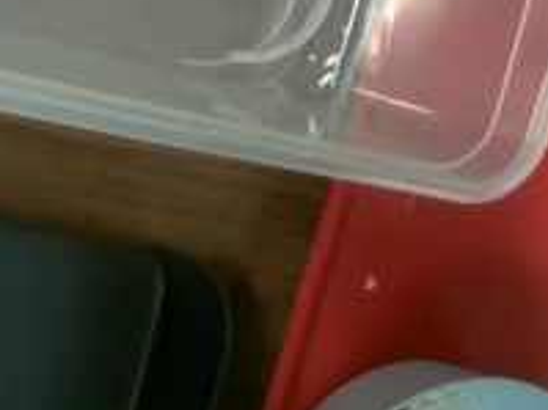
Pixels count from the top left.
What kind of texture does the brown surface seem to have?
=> Wood grain
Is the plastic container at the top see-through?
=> Yes, it's see-through.
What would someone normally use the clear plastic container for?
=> Storing food or small items
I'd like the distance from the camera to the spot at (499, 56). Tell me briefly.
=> 20.0 cm or so.
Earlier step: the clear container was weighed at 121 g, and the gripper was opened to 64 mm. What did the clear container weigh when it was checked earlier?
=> 121 g
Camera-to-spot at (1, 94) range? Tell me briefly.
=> 16.5 cm or so.
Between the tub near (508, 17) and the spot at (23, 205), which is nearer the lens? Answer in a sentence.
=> That would be the tub near (508, 17).
